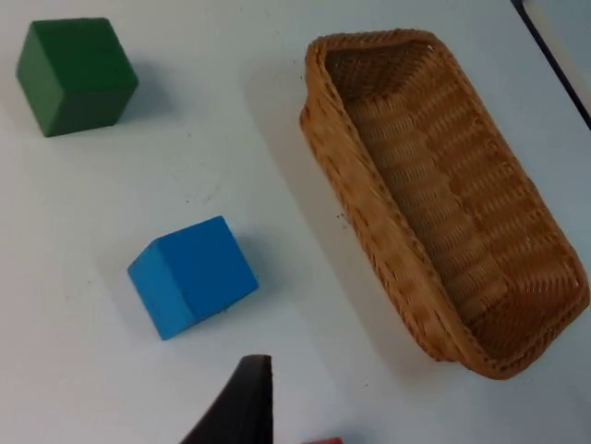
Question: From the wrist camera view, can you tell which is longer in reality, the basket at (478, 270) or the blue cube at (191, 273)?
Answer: the basket

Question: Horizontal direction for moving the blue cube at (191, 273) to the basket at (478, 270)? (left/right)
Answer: right

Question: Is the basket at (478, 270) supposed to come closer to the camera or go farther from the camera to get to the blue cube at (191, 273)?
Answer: closer

